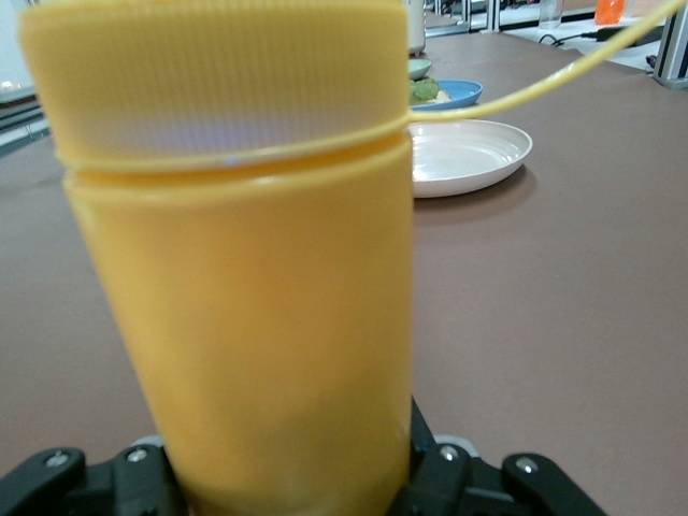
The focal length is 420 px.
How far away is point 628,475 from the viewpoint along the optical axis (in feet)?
0.508

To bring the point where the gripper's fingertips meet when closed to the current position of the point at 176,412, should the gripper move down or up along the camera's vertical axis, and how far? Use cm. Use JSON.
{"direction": "up", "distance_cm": 2.8}

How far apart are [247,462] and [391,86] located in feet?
0.268

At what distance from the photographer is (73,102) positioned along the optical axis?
65 mm

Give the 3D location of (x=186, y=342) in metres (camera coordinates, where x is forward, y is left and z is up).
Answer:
(0.077, 0.030, -0.015)

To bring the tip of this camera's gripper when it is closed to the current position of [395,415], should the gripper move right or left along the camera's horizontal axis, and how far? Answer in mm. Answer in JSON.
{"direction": "right", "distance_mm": 23}

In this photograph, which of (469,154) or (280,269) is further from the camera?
(469,154)

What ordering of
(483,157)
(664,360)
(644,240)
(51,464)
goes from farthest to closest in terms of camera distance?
(483,157)
(644,240)
(664,360)
(51,464)

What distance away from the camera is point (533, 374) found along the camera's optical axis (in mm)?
200

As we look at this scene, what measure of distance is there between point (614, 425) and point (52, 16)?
0.218 metres

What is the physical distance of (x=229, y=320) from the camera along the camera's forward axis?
0.075m

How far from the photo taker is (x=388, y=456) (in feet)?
0.342

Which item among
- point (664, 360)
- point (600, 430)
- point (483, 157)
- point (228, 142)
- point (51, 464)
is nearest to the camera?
point (228, 142)

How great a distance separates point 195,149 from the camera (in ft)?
0.216

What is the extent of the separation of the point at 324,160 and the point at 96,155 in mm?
38

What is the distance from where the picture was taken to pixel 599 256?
27.2 cm

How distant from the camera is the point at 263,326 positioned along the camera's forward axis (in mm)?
76

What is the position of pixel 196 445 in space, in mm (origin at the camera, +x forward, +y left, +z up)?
(89, 33, -40)

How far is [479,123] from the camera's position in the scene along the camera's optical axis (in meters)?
0.491

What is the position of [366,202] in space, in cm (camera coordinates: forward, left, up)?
(7.5, -0.3, 1.0)

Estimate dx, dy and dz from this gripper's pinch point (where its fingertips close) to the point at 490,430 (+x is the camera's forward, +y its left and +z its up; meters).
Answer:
(0.015, -0.073, -0.014)

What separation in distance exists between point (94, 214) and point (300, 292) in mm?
38

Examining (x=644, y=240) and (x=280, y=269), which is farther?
(x=644, y=240)

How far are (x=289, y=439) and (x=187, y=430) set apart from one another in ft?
0.072

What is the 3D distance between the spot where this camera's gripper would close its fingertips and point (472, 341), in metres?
0.101

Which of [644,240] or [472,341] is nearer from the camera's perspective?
[472,341]

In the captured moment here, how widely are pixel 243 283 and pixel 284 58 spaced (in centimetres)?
3.7
